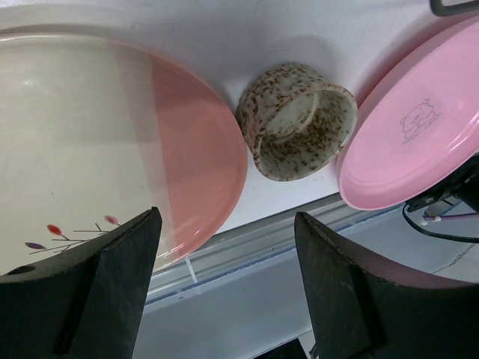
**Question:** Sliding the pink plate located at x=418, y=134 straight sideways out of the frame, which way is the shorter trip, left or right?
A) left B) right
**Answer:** B

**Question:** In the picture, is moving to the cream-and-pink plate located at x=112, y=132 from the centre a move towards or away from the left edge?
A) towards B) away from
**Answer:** A

